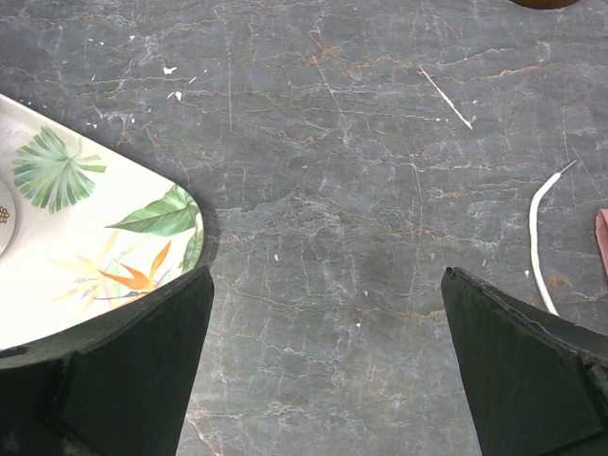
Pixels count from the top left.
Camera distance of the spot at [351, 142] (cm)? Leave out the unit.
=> 32.8
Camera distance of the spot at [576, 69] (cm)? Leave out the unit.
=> 32.5
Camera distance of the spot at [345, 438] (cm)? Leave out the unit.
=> 28.8
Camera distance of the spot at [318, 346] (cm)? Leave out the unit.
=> 30.1
